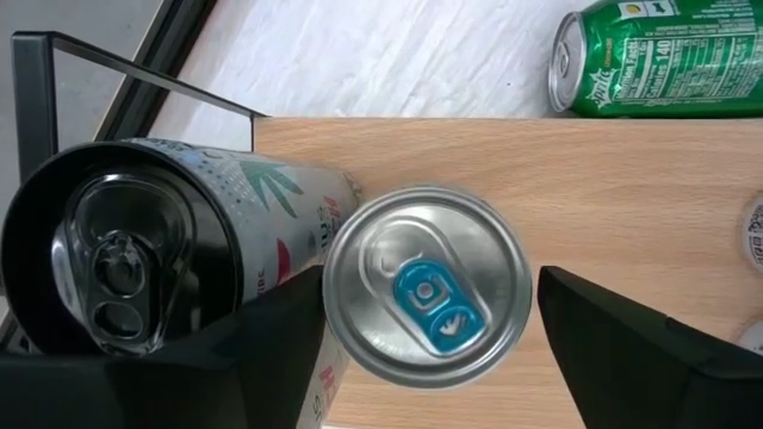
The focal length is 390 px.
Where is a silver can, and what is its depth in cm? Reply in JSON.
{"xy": [427, 279], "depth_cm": 9.5}
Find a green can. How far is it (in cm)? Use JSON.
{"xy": [656, 58], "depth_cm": 18.7}
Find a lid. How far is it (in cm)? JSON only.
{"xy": [568, 54], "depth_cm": 21.4}
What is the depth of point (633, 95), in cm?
19.8
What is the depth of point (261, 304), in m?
0.079
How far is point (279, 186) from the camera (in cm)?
10.6
